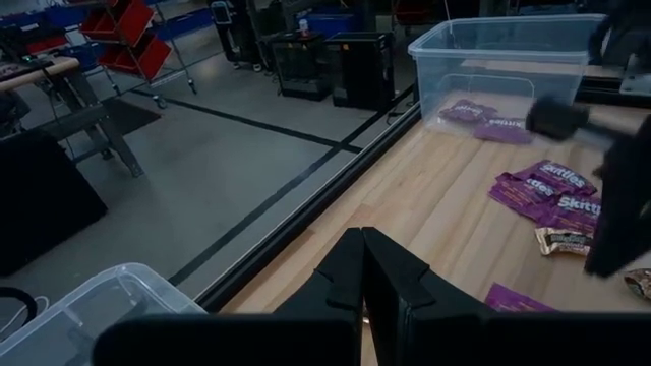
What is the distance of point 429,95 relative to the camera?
554mm

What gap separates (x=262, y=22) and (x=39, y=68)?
2182 mm

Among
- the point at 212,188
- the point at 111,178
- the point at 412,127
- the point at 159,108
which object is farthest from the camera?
the point at 159,108

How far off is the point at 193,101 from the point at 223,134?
41.54 inches

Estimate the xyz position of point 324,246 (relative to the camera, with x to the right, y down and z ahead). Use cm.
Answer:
(-0.3, 7.7, 41.8)

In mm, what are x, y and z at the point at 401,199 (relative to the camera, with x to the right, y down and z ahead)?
(103, 20, 463)

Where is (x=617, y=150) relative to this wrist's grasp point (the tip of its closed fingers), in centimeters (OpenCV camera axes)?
(17.7, -4.1, 10.0)

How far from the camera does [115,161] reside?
105.63 inches

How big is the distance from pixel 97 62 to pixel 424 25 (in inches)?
139.89

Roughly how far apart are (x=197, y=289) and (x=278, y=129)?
147.9cm

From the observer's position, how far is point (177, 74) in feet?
13.497

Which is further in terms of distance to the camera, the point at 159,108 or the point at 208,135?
the point at 159,108

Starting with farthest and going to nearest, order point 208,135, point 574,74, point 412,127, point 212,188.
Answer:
point 208,135 → point 212,188 → point 412,127 → point 574,74

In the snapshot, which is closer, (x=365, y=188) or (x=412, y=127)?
(x=365, y=188)

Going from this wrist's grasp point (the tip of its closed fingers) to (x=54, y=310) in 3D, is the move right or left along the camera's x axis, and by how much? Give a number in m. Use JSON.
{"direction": "left", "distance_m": 0.191}

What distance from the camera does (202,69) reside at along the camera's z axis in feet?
14.364

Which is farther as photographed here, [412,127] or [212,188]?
[212,188]

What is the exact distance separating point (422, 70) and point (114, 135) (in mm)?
2412

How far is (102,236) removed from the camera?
1.912 m

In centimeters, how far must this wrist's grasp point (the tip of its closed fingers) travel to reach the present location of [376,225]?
32.8

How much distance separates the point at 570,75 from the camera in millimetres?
417

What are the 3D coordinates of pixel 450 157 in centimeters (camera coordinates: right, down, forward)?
(19.4, -4.6, 52.2)

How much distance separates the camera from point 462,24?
602 mm

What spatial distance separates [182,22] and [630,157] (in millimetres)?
5446

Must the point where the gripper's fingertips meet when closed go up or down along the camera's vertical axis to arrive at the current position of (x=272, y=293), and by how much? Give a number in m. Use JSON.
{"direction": "down", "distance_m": 0.104}

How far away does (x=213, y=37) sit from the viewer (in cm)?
514.4

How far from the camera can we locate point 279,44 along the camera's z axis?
2829 mm
